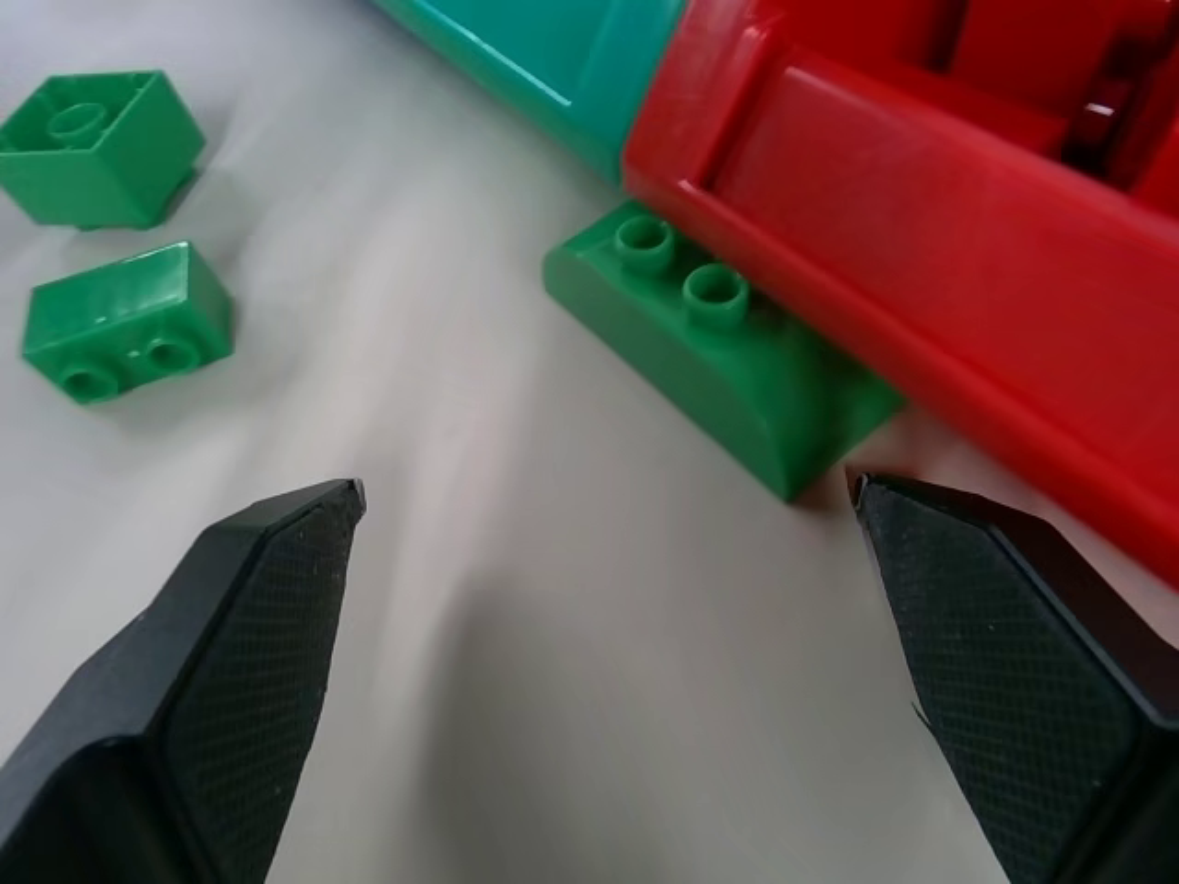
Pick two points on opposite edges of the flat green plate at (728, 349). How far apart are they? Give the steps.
Physical size ≈ 5.4 cm
Edge pixels: (590, 226), (845, 452)
Size in pixels = √((845 - 590)² + (452 - 226)²) = 341 px
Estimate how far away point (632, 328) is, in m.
0.117
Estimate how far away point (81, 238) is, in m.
0.163
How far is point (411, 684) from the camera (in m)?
0.106
